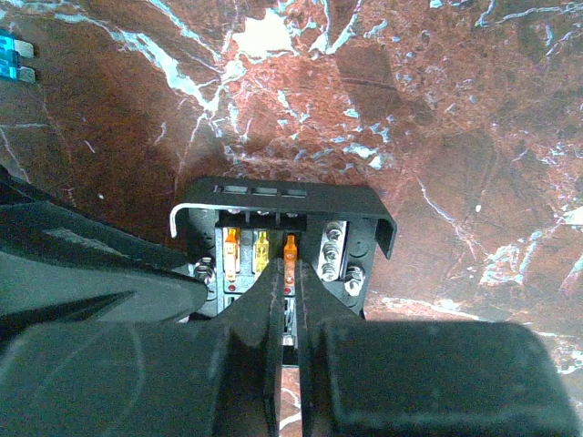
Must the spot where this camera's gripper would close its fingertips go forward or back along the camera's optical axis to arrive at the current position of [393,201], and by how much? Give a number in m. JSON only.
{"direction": "forward", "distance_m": 0.020}

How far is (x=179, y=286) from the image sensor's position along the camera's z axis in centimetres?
13.9

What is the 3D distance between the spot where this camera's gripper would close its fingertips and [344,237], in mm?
30

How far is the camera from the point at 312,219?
0.145 metres

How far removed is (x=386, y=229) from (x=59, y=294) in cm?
11.8

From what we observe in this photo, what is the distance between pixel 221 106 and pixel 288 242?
0.206 ft

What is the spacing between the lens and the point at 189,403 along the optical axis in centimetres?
3.0

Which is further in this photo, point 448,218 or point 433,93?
point 448,218

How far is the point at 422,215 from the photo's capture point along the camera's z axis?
0.172 m

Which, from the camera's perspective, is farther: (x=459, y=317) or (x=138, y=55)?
(x=459, y=317)

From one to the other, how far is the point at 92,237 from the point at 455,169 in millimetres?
155

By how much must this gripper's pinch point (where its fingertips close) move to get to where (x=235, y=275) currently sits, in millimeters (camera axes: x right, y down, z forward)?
(-20, 6, 7)

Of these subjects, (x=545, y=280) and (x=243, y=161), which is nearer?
(x=243, y=161)

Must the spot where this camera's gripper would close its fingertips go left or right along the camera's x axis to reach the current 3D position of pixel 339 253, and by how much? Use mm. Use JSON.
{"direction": "right", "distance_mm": 26}

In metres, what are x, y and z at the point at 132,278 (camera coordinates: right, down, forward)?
(-0.056, 0.020, 0.123)

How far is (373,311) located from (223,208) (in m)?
0.109

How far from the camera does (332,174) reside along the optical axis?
6.36 inches

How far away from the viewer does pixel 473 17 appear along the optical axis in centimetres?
13.4

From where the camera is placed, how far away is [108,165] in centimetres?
15.7

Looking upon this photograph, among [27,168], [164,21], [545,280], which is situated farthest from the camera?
[545,280]

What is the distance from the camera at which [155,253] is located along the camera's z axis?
15.4 cm

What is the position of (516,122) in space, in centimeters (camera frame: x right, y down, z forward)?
(9.6, -4.3, 15.3)

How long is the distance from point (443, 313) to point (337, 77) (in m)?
0.140

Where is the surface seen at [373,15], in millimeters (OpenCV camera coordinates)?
(30, -78, 133)

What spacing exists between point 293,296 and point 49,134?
0.129m

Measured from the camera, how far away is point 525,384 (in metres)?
0.031

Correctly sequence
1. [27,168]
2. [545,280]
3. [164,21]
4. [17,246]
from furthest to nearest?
[545,280] > [27,168] > [164,21] > [17,246]
